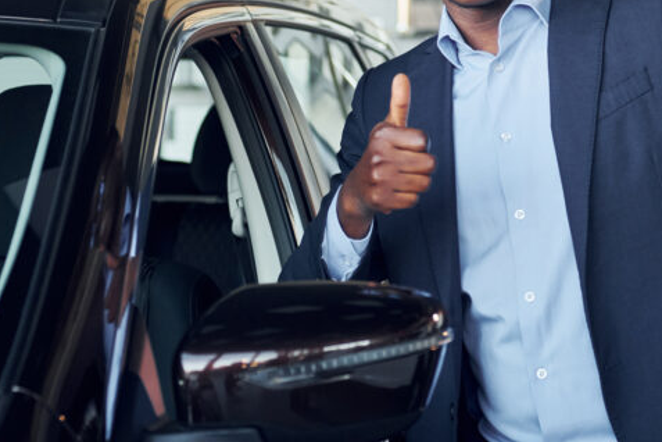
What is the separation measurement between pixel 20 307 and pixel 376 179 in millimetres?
459

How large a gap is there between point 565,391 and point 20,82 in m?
0.68

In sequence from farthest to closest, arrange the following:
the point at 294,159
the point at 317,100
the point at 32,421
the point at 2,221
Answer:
the point at 317,100
the point at 294,159
the point at 2,221
the point at 32,421

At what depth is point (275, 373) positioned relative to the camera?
1.27 metres

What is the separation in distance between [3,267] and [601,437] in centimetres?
72

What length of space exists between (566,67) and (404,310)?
544 mm

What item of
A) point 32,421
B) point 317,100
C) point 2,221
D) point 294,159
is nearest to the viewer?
point 32,421

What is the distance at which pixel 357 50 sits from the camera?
266 centimetres

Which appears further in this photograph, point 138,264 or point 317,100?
point 317,100

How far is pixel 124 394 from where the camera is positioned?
4.51ft

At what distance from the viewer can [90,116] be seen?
1.46 m

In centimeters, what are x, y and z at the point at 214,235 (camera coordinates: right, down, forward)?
(-18, 2, 243)

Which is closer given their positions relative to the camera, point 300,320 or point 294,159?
point 300,320

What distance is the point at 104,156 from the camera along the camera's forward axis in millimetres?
1434

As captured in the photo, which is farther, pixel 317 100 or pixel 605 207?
pixel 317 100

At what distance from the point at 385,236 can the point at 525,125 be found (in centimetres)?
21

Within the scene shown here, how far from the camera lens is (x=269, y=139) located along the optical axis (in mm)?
2073

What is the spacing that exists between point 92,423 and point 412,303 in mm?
286

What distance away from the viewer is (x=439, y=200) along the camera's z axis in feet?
6.03

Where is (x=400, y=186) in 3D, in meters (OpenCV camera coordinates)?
(0.07, -0.03, 1.64)

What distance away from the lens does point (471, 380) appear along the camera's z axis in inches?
74.1

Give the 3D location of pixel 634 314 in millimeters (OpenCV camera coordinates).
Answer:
(328, 101, 1743)

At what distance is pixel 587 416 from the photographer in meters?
1.78
